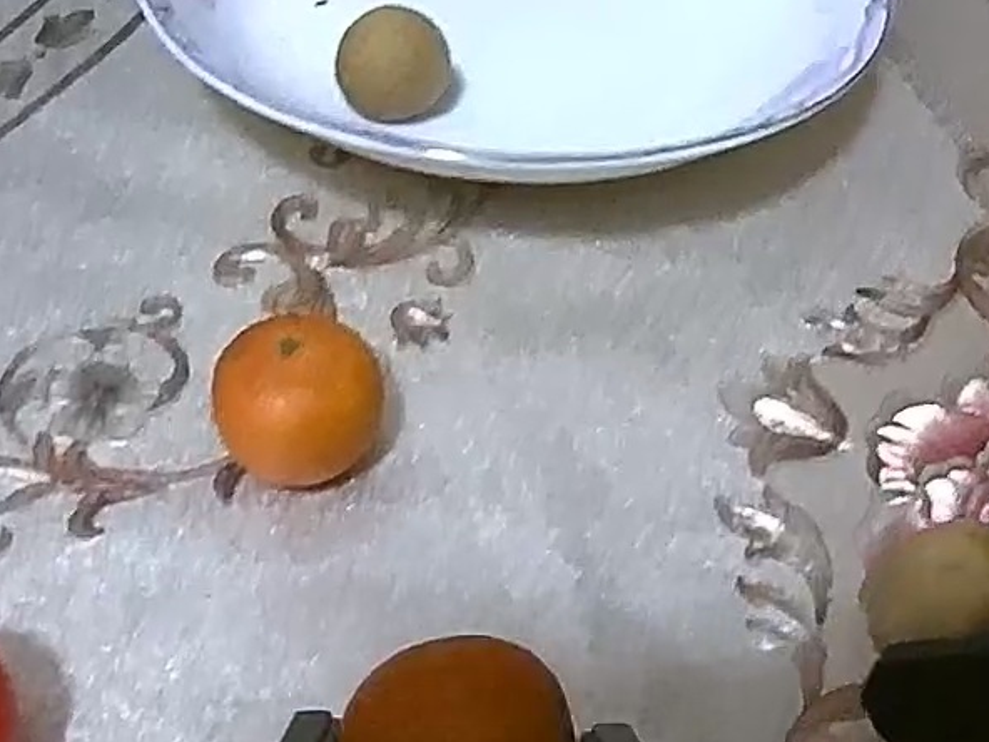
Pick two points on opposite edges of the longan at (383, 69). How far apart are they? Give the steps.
Real span ≈ 2.5 cm
Opposite edges: (337, 85), (448, 48)
Span in pixels = √((448 - 337)² + (85 - 48)²) = 117 px
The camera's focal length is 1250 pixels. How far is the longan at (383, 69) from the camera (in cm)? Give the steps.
Distance = focal length · real span / span in pixels = 1250 · 2.5 / 117 = 26.7 cm
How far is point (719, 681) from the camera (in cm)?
20.1
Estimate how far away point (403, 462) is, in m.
0.224
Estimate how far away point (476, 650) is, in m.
0.141
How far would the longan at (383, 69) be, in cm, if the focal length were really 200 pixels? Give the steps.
Distance = focal length · real span / span in pixels = 200 · 2.5 / 117 = 4.3 cm
